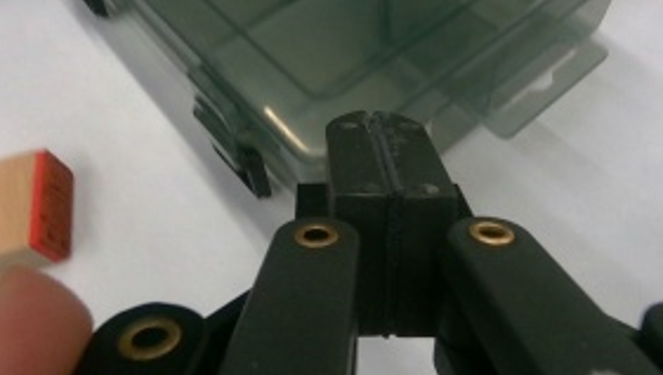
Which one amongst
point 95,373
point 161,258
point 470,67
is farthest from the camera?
point 161,258

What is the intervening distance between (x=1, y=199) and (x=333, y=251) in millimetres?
134

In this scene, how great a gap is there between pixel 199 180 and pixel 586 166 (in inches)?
4.85

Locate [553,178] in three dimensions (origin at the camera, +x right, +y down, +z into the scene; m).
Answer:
(0.068, -0.003, 0.157)

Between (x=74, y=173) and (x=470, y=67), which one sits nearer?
(x=470, y=67)

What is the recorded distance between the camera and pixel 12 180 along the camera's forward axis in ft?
0.525

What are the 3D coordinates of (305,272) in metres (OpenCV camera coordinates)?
(-0.003, 0.011, 0.065)

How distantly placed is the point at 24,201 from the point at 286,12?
0.319ft

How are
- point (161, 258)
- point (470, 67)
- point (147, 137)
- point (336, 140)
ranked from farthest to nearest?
point (147, 137), point (161, 258), point (470, 67), point (336, 140)

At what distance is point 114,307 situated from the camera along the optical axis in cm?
15.2

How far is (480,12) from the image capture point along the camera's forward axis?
13.3 centimetres

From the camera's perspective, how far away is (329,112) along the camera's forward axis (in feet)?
0.399

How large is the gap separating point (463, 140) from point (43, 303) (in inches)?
5.38

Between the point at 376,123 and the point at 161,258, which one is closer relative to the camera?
the point at 376,123

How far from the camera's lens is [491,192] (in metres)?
0.157

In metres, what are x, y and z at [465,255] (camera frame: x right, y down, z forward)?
(0.018, 0.009, 0.069)

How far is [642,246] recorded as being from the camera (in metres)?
0.144

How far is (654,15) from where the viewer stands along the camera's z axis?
185 millimetres

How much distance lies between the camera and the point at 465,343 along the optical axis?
74mm

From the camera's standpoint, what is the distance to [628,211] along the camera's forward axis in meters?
0.149

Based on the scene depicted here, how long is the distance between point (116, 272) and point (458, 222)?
11.9 cm

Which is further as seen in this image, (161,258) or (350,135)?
(161,258)
